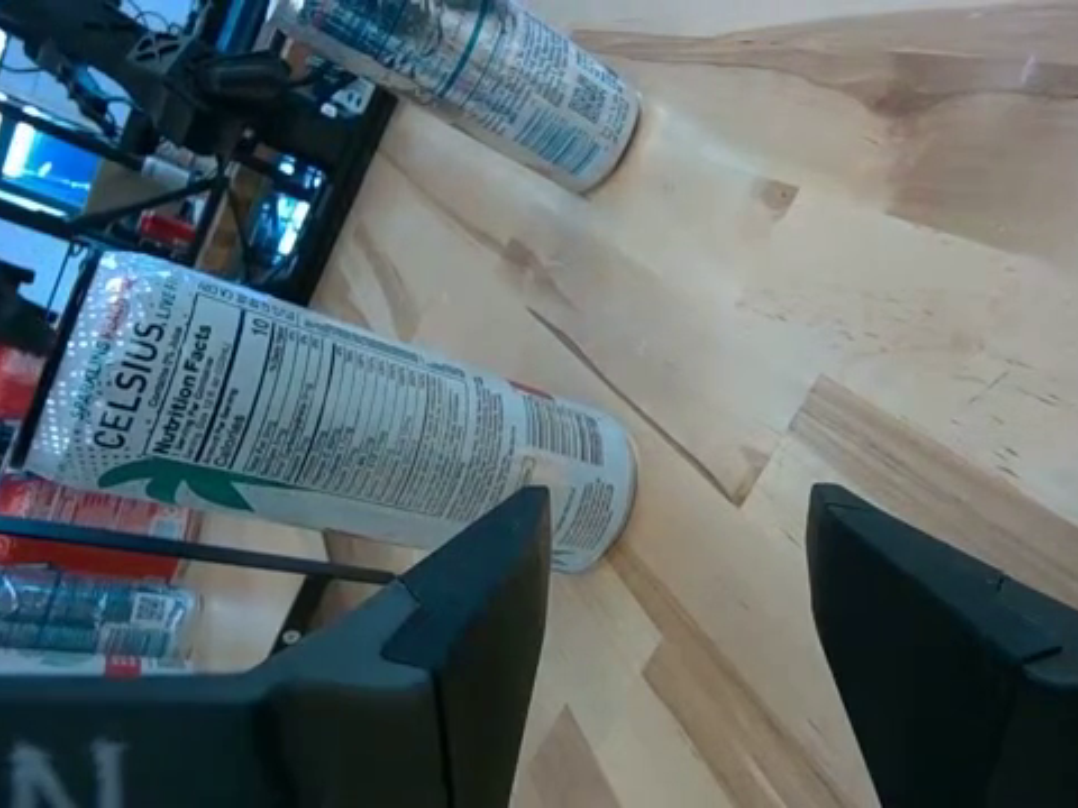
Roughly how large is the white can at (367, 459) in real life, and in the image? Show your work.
Actual size ≈ 15.4 cm
Edge pixels: (54, 352), (611, 542)
Apparent size = √((611 - 54)² + (542 - 352)²) = 589 px
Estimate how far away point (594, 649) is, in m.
0.239
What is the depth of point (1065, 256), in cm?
15.6
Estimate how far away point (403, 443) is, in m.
0.190
